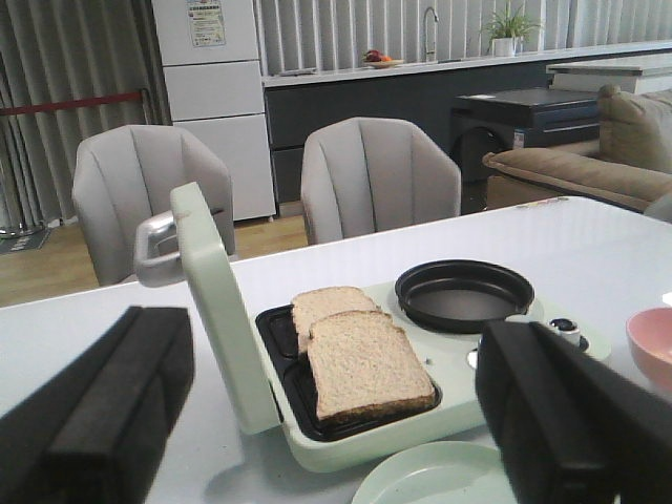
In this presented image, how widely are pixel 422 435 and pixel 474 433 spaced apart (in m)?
0.08

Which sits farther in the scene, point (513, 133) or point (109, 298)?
point (513, 133)

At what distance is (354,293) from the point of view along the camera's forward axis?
642mm

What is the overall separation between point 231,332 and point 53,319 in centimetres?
56.4

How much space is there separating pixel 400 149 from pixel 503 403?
4.758 ft

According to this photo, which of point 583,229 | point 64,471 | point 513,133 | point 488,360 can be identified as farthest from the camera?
point 513,133

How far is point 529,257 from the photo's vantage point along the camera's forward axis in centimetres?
89.3

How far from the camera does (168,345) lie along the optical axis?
0.09 meters

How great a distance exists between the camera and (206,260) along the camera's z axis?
36.1cm

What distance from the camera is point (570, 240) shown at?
37.41 inches

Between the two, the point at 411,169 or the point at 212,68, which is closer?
the point at 411,169

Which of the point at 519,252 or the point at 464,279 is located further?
the point at 519,252

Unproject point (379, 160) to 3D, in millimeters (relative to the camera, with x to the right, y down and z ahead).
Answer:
(125, -202, 1516)

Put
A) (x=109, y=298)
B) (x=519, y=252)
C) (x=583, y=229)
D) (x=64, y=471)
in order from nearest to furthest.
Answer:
1. (x=64, y=471)
2. (x=109, y=298)
3. (x=519, y=252)
4. (x=583, y=229)

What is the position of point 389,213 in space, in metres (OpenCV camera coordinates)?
(0.154, -0.044, 1.528)

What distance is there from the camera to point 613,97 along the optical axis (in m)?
1.81

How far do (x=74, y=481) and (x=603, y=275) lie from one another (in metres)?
0.87

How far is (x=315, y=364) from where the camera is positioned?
496mm

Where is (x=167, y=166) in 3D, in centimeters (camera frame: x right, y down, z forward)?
(-55.7, -20.4, 169.9)

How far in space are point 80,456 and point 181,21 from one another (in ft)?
10.57

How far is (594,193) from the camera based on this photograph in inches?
61.86

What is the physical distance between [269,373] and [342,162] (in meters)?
1.02

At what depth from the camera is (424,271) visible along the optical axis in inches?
27.28
